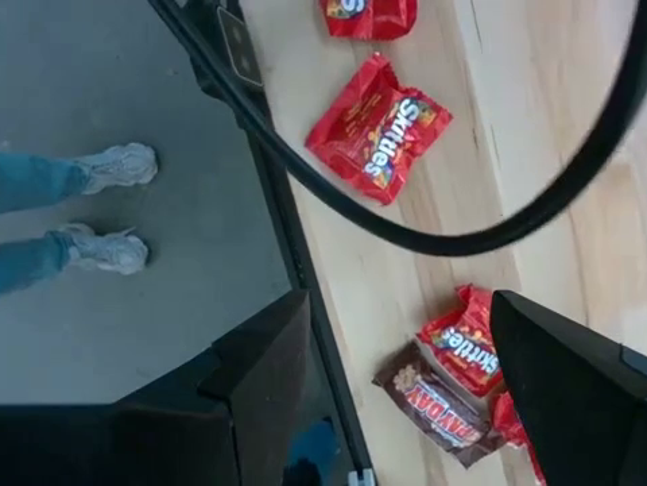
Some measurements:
To point straight at the red pack at (383, 122), the robot's hand shifts in its camera picture up.
To reach the red packet at (456, 335), the hand has to go right.
Relative to the end effector, the brown candy at (441, 413) falls on the right.
The fingertips would come level with the brown candy at (441, 413) after a forward move of 14.7 centimetres.
For the fingertips to be even with the red packet at (456, 335), the arm must advance 15.9 centimetres.
